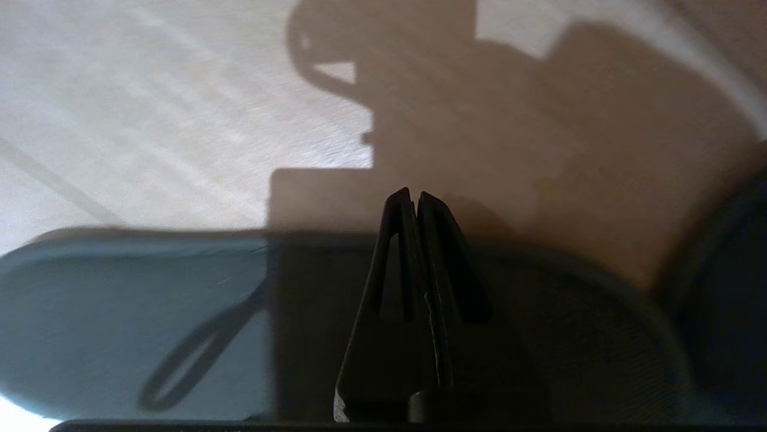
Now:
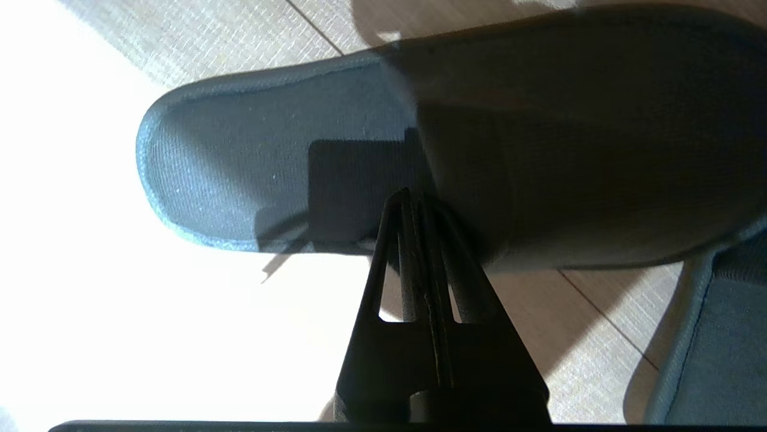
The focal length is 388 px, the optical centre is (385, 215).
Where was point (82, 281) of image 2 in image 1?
out of view
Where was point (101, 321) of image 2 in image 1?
out of view
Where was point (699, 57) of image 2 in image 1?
[594, 311]
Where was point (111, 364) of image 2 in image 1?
out of view
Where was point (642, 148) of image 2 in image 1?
[556, 401]
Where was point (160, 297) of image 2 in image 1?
out of view
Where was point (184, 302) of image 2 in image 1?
out of view
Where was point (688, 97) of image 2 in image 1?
[591, 348]
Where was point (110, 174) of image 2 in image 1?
out of view
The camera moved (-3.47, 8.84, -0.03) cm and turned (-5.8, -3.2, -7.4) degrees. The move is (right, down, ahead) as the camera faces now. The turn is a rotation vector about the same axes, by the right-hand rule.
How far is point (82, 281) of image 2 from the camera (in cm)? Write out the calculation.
In image 1: out of view, so can't triangulate
Estimated depth ≈ 20.5 cm
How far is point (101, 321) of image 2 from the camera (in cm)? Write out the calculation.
In image 1: out of view, so can't triangulate
Estimated depth ≈ 21.2 cm
